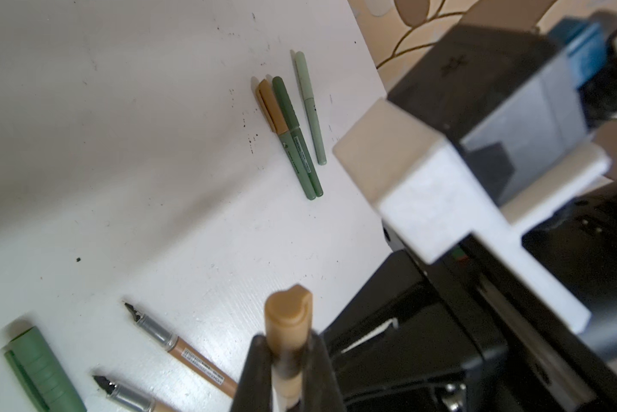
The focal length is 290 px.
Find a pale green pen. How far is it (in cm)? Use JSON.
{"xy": [306, 93], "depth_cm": 36.4}
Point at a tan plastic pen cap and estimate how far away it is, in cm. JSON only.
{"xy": [289, 308], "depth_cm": 7.8}
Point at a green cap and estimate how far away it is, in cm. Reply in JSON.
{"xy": [43, 379], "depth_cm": 16.0}
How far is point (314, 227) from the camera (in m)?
0.34
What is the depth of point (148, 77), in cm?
24.2
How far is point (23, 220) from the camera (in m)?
0.17
